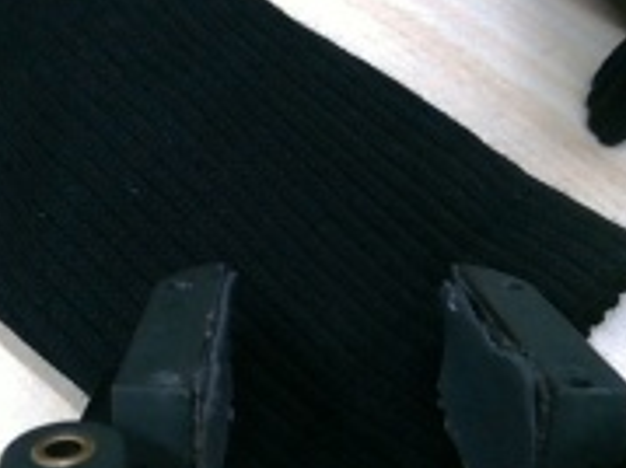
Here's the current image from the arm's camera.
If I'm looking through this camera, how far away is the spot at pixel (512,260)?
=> about 4.2 in
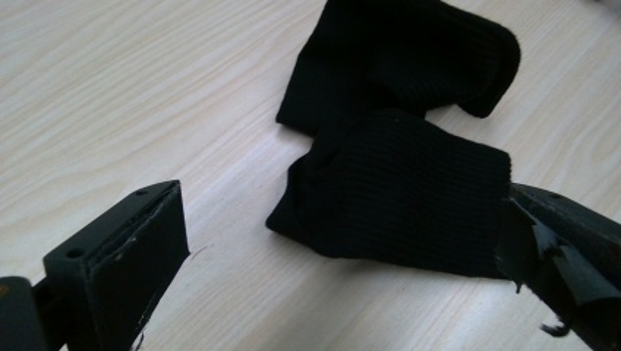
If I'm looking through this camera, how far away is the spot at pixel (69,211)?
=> about 6.5 in
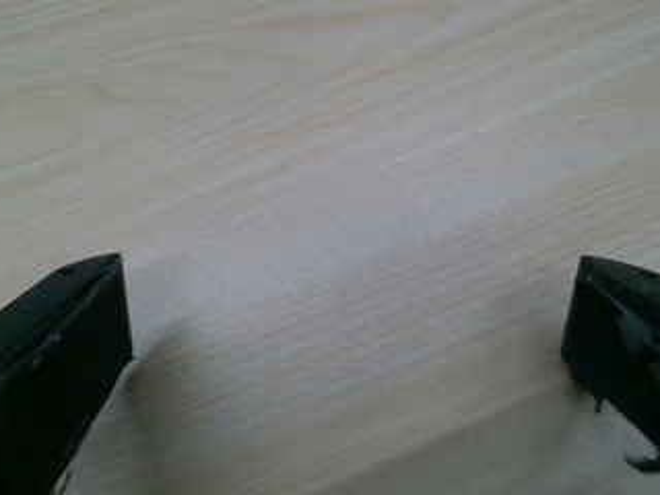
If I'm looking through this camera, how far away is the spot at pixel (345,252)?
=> about 4.4 in
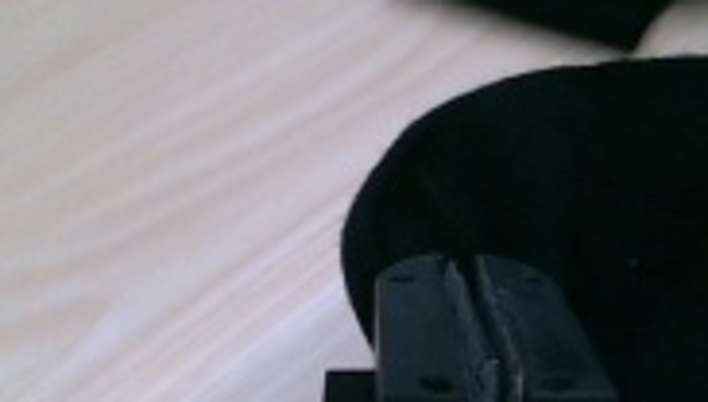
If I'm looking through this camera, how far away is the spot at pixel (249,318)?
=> about 8.2 in
